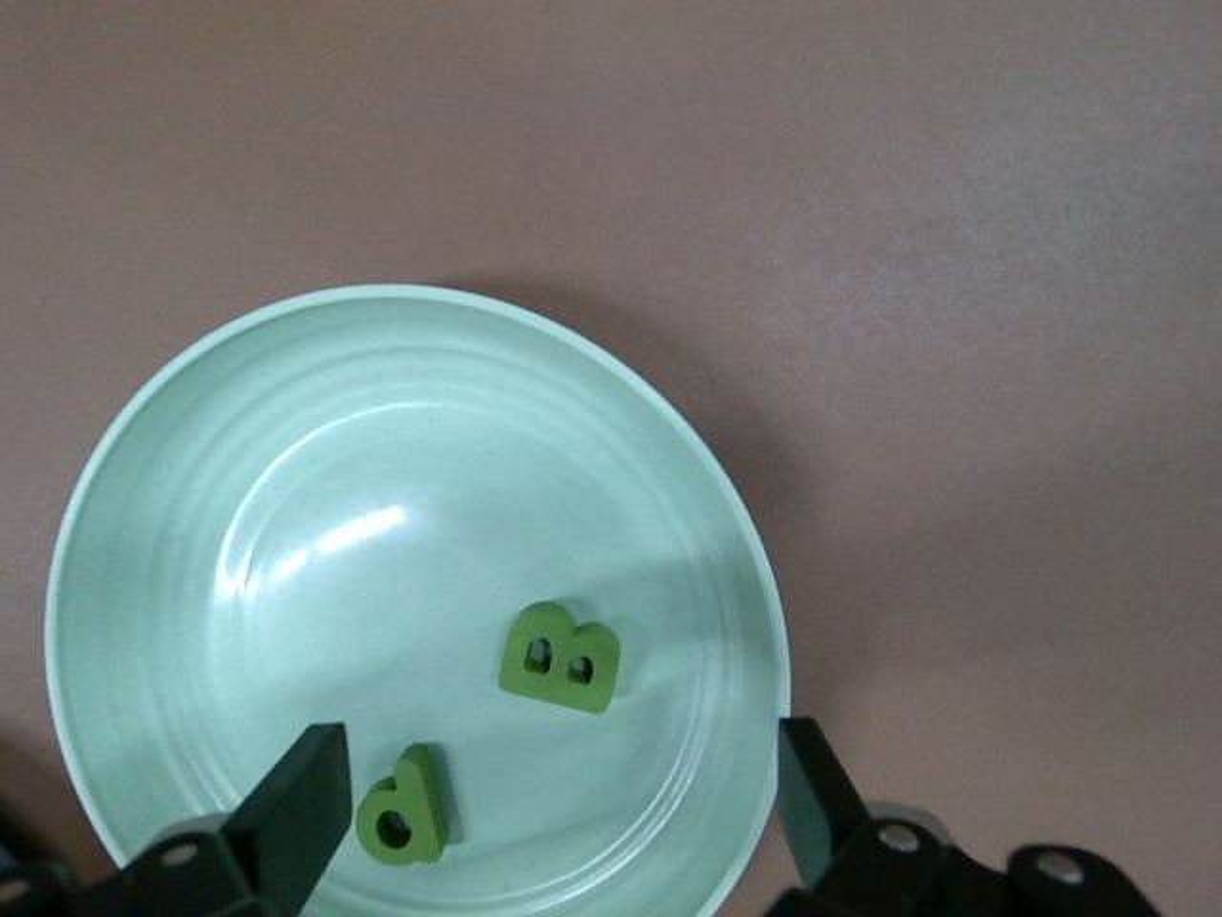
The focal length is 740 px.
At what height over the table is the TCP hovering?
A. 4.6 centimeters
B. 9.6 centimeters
A
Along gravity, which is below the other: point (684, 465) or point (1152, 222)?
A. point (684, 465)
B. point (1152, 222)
B
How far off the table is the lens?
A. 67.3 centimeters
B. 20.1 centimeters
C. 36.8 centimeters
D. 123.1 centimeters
B
